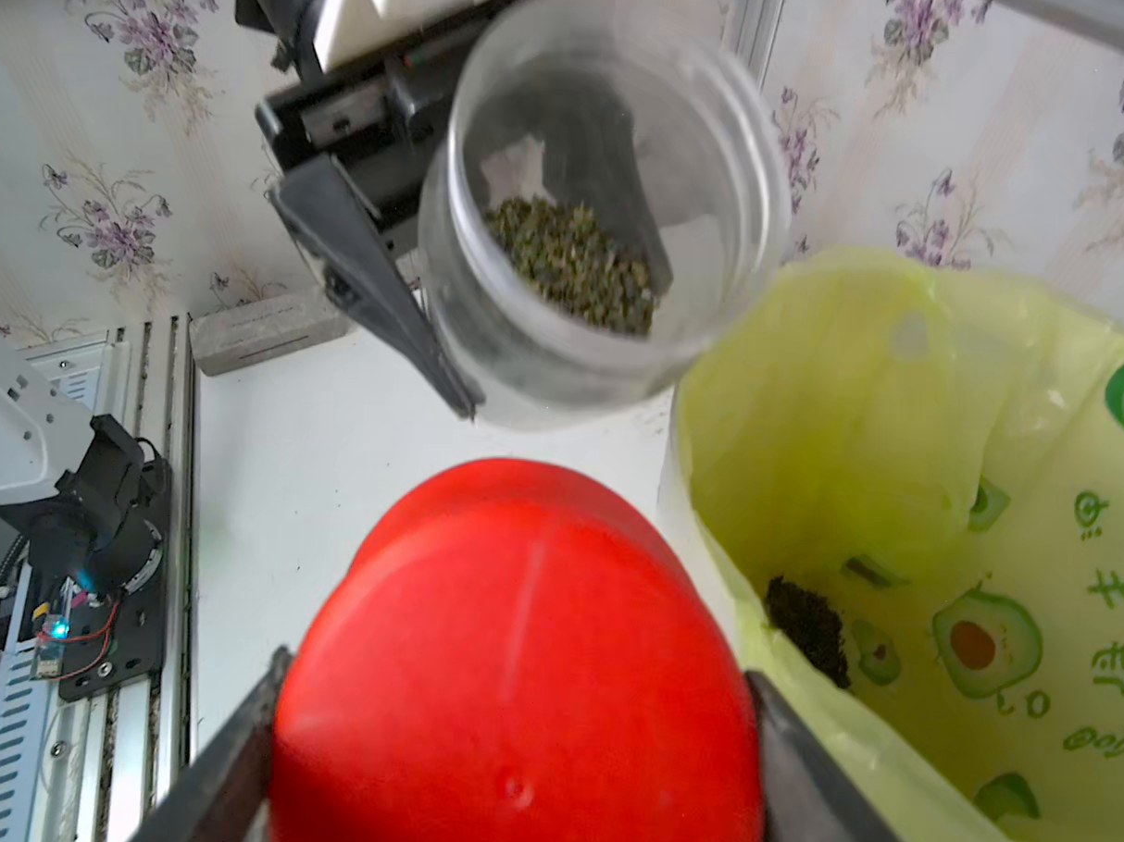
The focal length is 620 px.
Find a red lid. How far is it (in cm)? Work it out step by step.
Location: (520, 730)
Edges: (285, 684), (743, 684)
Apparent span = 743 − 285 = 458 px
Real span ≈ 6.0 cm
Distance from the camera = focal length × real span / apparent span = 620 × 6.0 / 458 = 8.1 cm
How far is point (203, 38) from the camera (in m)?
0.596
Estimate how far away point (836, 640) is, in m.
0.469
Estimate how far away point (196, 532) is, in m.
0.569
